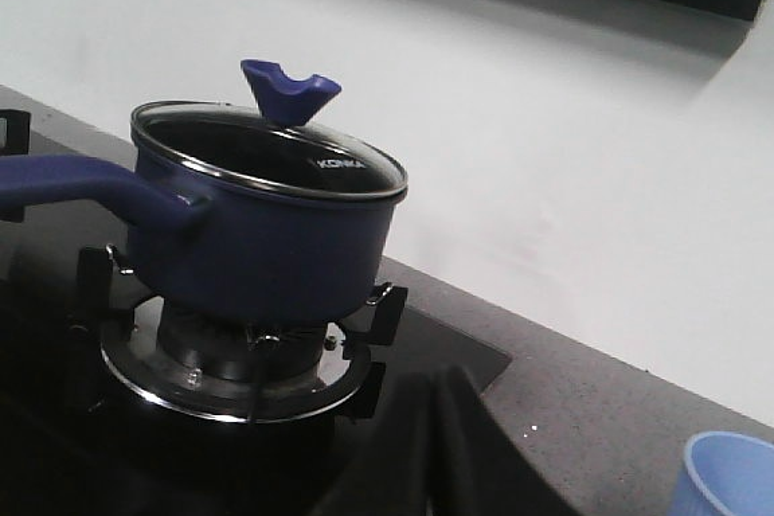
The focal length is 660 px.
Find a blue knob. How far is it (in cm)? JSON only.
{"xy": [288, 88], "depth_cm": 39.2}
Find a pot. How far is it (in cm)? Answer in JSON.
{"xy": [268, 246], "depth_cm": 35.6}
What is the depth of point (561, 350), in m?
0.605
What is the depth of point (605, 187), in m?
0.596
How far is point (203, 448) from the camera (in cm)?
36.4
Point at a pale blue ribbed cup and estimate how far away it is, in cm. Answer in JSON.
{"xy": [761, 503], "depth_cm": 31.6}
